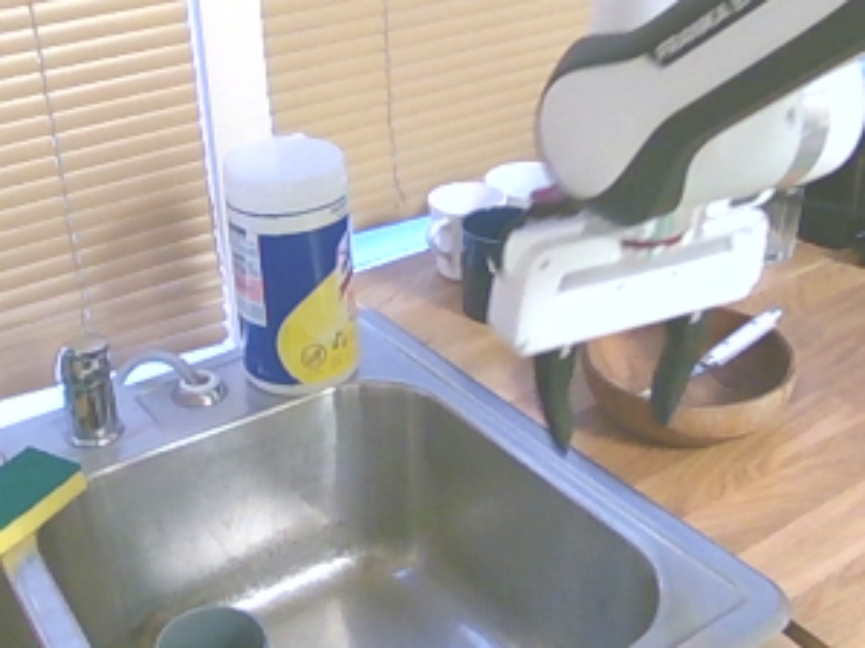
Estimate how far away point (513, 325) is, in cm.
70.6
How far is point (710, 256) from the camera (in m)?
0.753
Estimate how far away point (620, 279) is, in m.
0.725
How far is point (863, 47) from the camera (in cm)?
44.9
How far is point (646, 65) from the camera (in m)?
0.527
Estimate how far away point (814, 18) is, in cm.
45.2
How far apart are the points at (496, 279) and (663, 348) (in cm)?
16.0
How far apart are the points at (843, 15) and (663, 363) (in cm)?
40.3
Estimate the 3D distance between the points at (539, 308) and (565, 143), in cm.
16.8
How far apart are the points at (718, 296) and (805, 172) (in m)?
0.189
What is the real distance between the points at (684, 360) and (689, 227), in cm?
13.2
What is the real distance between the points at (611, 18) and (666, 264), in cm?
17.8
